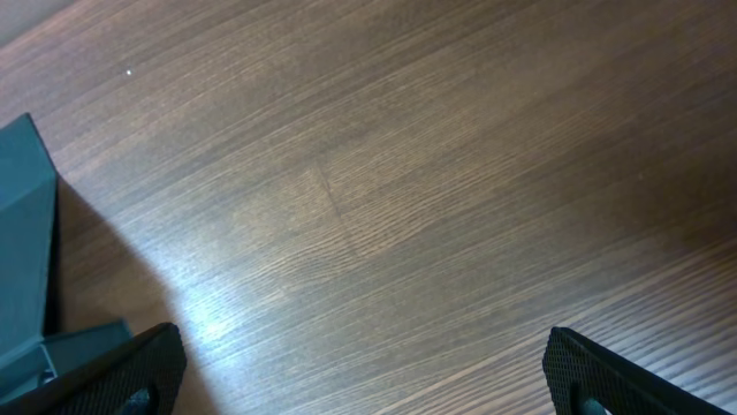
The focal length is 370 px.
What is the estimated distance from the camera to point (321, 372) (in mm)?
328

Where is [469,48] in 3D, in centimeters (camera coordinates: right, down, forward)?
(9.5, -14.3, 33.9)

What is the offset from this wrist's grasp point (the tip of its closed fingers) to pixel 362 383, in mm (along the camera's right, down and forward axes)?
(-2, 118, 228)

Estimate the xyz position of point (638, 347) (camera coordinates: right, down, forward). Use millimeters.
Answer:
(222, 114, 299)

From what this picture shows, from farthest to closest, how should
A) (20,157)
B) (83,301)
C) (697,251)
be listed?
1. (20,157)
2. (83,301)
3. (697,251)

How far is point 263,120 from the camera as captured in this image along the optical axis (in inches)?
14.04

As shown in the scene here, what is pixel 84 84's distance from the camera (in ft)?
1.260

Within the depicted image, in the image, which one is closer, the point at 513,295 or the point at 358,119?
the point at 513,295

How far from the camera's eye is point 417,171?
0.334m

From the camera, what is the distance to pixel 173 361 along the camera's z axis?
90 millimetres

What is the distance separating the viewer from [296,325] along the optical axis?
33.4cm

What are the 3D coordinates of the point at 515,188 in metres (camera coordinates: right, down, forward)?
(0.130, -0.016, 0.323)

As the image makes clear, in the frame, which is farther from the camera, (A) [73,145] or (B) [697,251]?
(A) [73,145]

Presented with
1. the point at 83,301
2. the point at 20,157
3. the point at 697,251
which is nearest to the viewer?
the point at 697,251

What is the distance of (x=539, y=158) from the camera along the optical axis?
0.322 metres

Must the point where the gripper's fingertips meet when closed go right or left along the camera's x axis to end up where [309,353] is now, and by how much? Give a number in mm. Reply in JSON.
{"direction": "left", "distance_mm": 49}

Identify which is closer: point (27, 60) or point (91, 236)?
point (91, 236)

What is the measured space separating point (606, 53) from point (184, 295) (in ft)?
1.441

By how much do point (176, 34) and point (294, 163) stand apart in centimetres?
18.6

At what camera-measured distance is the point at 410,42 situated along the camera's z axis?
13.64 inches

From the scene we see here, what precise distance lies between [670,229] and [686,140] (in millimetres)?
77

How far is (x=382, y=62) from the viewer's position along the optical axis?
348mm

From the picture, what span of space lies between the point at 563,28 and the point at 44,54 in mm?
521

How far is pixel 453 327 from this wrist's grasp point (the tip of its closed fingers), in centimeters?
24.5

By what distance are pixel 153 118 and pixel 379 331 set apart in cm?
30.1

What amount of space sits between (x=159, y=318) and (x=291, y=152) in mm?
200

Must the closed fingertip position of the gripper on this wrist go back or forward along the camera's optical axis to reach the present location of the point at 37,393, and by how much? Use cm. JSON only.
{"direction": "back", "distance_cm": 3.5}
